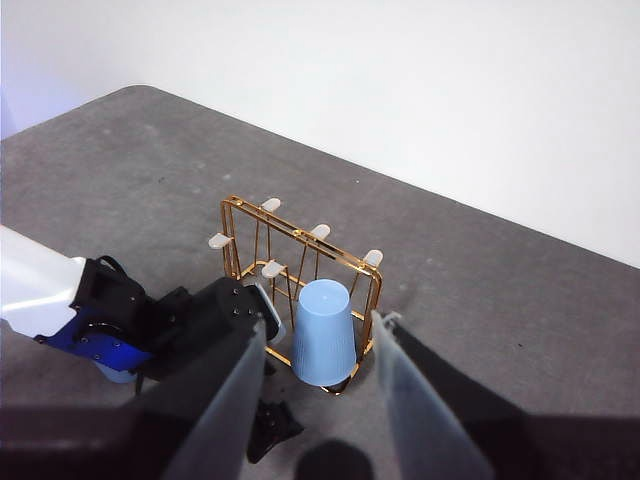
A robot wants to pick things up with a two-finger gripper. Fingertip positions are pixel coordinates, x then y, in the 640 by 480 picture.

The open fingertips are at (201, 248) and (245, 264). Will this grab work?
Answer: Yes

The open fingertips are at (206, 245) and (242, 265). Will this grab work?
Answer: Yes

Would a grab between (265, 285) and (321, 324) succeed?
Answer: No

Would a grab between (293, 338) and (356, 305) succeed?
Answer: No

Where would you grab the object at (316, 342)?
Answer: [[286, 316], [358, 328]]

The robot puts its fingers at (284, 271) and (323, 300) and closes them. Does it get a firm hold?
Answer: No

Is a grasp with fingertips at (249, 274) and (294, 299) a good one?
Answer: Yes

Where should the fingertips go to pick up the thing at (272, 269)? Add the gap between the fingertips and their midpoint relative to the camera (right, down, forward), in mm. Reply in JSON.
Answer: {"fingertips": [[253, 285], [292, 286]], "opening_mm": 47, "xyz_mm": [-66, 57, 541]}

